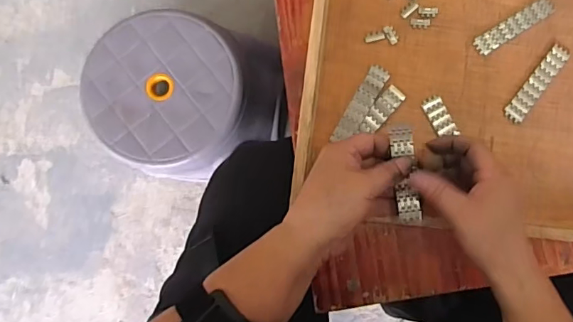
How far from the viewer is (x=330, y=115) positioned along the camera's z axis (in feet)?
1.519

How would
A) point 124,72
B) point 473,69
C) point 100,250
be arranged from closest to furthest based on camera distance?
point 473,69
point 124,72
point 100,250

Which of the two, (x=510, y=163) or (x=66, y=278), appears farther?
(x=66, y=278)

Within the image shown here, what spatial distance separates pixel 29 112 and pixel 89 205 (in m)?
0.239

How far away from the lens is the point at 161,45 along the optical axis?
2.589 ft

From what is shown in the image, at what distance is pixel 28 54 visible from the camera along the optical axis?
1134mm

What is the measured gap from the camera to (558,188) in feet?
1.381

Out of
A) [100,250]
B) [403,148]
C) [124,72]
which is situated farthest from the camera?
[100,250]

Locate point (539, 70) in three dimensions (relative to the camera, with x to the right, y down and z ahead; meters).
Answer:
(0.250, -0.089, 0.422)

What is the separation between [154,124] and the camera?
0.798 m

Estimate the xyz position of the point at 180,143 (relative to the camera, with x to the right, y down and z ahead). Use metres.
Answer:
(-0.154, -0.032, 0.787)

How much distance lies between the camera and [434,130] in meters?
0.440

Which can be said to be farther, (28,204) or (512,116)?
(28,204)

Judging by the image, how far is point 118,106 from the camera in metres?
0.804

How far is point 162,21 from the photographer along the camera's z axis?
0.790 metres

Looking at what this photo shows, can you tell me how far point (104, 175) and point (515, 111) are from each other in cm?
87.3

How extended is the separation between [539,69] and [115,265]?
0.917m

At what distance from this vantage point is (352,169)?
1.202 feet

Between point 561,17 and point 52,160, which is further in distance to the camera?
point 52,160

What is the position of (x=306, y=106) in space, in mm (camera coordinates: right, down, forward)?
(22, -52, 449)

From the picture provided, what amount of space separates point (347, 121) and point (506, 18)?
0.629 ft

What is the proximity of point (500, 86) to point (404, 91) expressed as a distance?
0.314 feet

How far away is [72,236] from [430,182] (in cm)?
90.9
